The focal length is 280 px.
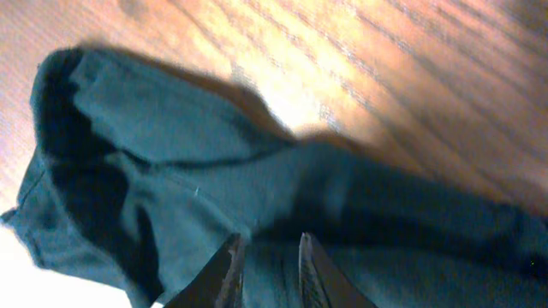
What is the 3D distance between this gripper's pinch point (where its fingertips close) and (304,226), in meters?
0.04

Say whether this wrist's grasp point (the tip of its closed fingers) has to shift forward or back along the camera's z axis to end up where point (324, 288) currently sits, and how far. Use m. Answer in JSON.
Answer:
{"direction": "back", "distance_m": 0.035}

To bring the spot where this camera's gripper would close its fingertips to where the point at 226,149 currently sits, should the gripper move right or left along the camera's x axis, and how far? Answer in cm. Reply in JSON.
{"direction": "left", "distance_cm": 2.1}

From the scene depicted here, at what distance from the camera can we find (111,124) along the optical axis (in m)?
0.15

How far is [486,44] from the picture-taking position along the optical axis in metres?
0.12

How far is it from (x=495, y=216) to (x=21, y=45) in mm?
281

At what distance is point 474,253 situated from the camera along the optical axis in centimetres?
11.4

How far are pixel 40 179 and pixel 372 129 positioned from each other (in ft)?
0.62

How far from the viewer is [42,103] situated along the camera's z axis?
0.14m

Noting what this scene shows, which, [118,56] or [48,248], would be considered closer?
[118,56]

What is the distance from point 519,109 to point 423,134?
0.04m

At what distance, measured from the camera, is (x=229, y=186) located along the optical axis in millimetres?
132

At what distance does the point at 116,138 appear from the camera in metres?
0.15

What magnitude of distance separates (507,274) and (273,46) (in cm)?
13.8

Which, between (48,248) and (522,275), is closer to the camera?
(522,275)

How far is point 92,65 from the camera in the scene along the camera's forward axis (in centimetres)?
15.1

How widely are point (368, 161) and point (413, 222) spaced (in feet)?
0.11

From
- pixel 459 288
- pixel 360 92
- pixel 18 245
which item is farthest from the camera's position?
pixel 18 245

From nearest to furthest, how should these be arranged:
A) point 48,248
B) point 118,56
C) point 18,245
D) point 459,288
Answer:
point 459,288
point 118,56
point 48,248
point 18,245

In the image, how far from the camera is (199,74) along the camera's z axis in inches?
5.93

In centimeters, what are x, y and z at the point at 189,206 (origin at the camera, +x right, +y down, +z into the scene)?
(-4.3, 2.8, 14.5)

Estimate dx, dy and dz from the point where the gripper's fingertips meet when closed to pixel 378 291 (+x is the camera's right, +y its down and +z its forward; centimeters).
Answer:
(4.1, 1.8, 1.1)

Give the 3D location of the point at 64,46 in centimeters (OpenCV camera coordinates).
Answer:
(-13.0, -6.7, 17.2)

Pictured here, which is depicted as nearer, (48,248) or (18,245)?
(48,248)

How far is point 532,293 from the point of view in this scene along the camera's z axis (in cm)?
10.1

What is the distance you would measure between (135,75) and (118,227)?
0.272 feet

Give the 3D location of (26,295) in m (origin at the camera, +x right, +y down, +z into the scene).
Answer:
(-0.186, 0.108, 0.209)
